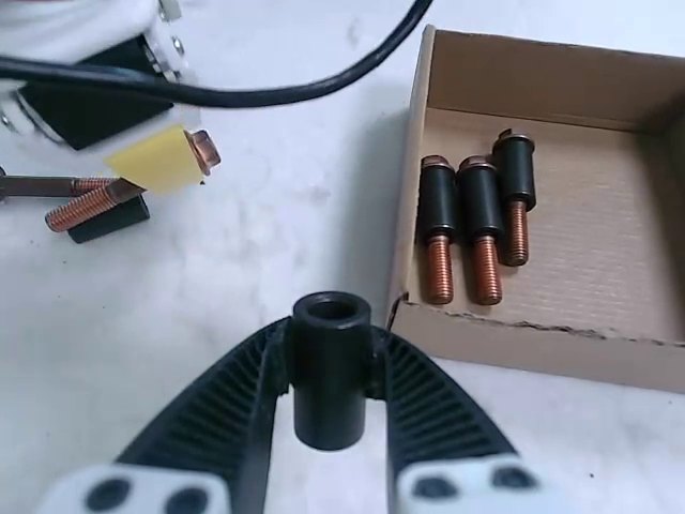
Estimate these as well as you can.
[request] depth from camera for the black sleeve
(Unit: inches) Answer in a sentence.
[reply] From the look of it, the black sleeve is 4.6 in from the camera.
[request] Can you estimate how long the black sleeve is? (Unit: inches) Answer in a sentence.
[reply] The maximum extent of the black sleeve is roughly 1.6 in.
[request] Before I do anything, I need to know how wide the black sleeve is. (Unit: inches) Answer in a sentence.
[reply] To grasp the black sleeve, the gripper must open about 0.9 in.
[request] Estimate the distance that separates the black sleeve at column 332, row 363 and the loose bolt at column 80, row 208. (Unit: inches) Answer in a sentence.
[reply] In the real scene, the black sleeve and the loose bolt are separated by 6.0 in, point to point.
